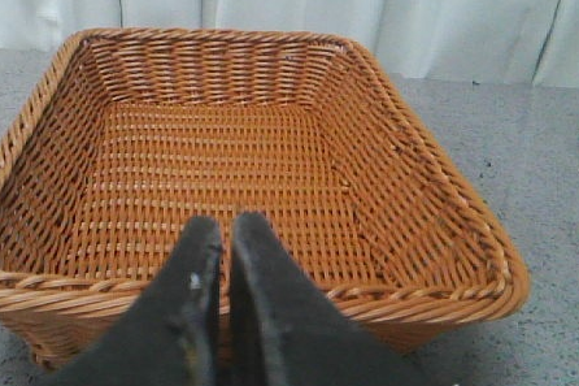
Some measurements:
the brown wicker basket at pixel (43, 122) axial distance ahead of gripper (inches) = 10.2
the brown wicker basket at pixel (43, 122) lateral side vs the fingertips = left
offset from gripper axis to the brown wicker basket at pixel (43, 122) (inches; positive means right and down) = -4.1, 2.7
